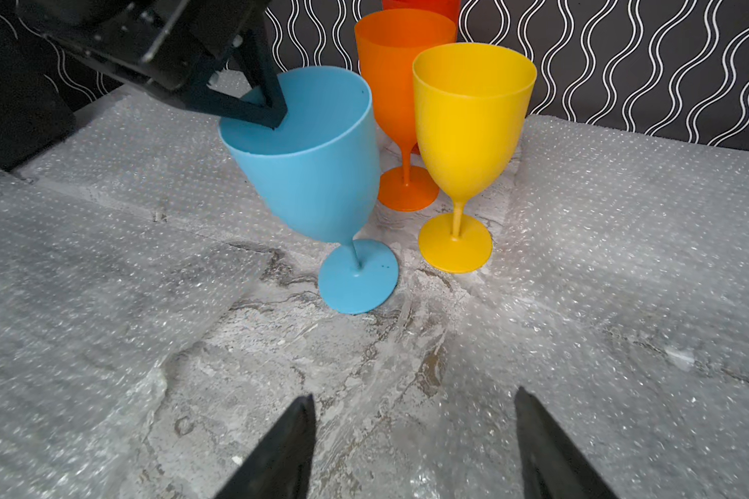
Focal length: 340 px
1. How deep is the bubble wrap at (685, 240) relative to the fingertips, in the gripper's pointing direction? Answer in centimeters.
25.3 centimeters
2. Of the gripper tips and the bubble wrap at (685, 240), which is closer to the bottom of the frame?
the gripper tips
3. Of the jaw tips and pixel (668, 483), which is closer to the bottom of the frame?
pixel (668, 483)
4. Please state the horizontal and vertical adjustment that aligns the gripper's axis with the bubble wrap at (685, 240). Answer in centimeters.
right 27.3 centimeters and down 8.6 centimeters
